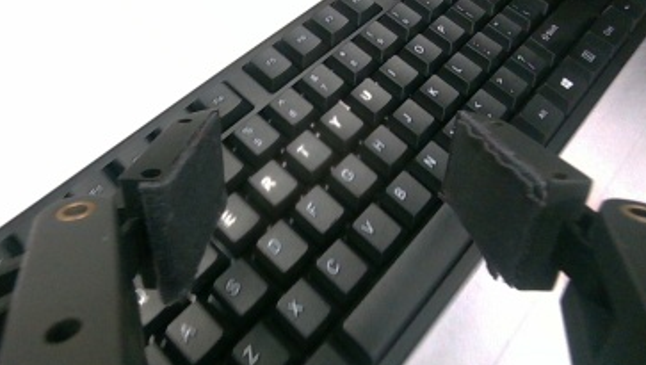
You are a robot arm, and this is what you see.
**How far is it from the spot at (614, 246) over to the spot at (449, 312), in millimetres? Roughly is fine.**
roughly 92 mm

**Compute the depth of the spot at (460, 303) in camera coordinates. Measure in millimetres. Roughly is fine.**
roughly 150 mm

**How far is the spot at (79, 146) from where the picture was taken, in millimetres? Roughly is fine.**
roughly 160 mm

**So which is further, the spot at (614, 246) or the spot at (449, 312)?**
the spot at (449, 312)

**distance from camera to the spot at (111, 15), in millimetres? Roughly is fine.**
roughly 194 mm

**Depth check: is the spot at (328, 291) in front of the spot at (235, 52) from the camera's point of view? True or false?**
true

